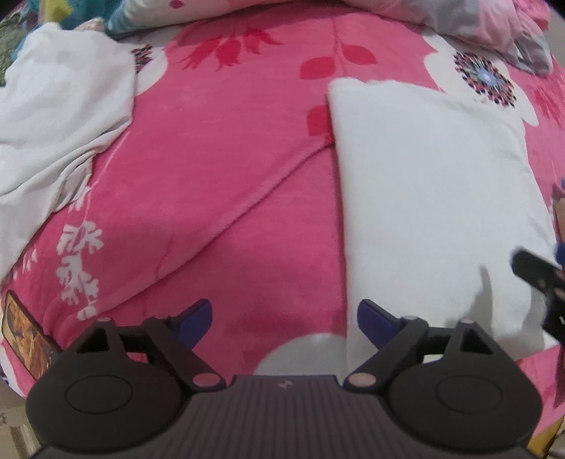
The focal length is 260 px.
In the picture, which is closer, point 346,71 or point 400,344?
point 400,344

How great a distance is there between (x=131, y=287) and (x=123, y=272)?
0.018 meters

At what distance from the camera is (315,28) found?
27.2 cm

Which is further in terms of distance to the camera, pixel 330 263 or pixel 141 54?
pixel 141 54

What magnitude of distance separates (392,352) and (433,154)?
0.195 m

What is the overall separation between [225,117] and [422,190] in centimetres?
19.9

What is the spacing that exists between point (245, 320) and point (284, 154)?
14.6cm

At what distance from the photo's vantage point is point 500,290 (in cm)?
16.3

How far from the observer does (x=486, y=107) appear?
0.205 metres

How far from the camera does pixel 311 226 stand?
0.697ft

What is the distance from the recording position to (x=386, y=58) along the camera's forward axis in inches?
10.19

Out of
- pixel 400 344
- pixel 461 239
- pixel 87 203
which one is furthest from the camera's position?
pixel 87 203

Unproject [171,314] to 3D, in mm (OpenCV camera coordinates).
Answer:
(-94, 57, 199)

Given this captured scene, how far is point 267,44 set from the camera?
26.7 cm

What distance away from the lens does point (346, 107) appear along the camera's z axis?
0.719 ft

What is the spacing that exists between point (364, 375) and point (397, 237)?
0.143 m

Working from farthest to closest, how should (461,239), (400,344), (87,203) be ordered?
(87,203) > (461,239) > (400,344)

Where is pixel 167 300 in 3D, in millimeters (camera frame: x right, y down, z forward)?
(-98, 47, 202)

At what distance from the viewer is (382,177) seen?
19.7 cm

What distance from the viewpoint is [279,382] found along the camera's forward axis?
61mm

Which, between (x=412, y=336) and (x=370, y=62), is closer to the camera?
(x=412, y=336)

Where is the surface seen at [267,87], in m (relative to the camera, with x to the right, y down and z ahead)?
(-0.019, -0.170, 0.249)

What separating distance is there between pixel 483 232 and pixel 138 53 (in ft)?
1.583
